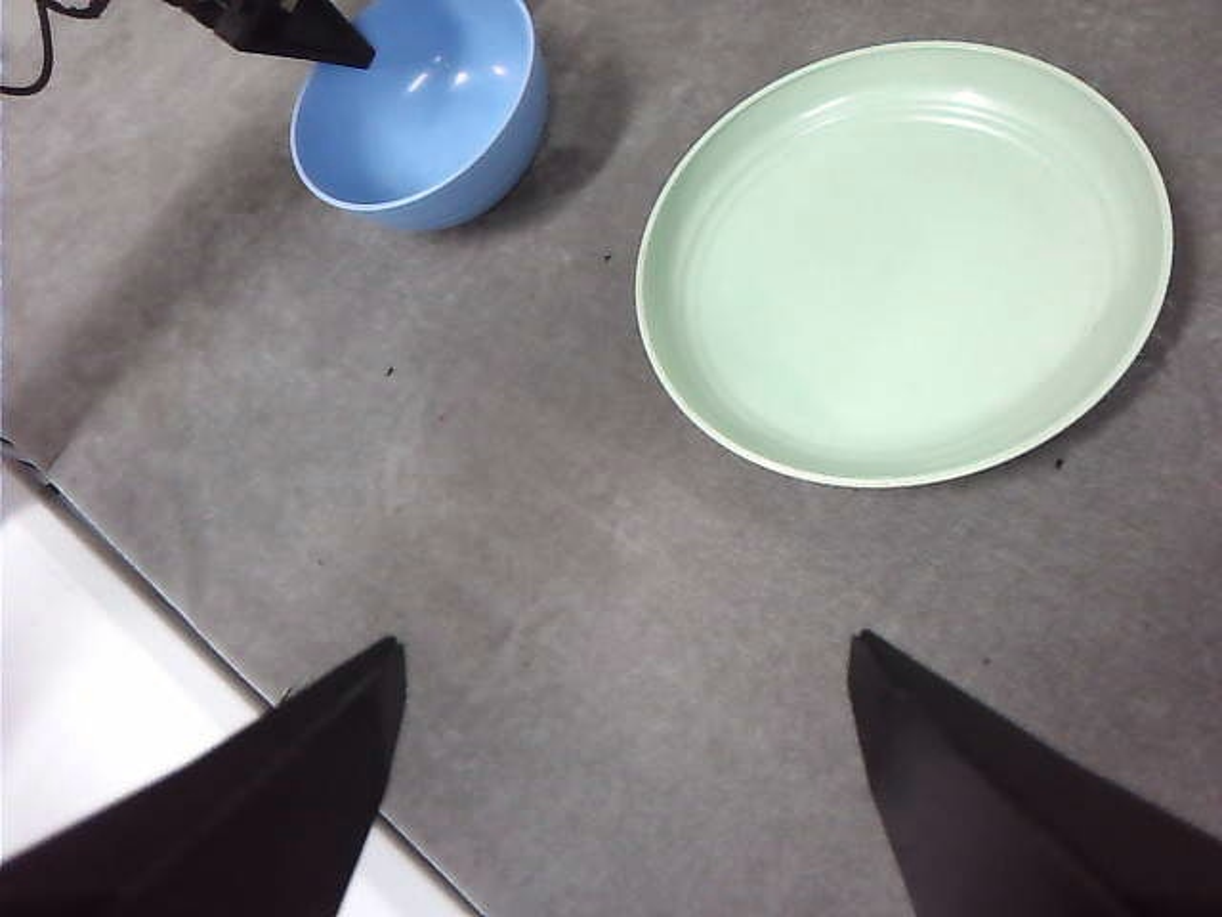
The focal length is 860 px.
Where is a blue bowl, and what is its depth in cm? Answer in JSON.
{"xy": [413, 142], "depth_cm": 46.9}
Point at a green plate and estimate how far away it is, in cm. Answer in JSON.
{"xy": [905, 262], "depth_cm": 36.0}
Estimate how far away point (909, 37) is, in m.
0.405
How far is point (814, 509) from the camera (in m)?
0.337
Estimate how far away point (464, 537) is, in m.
0.382
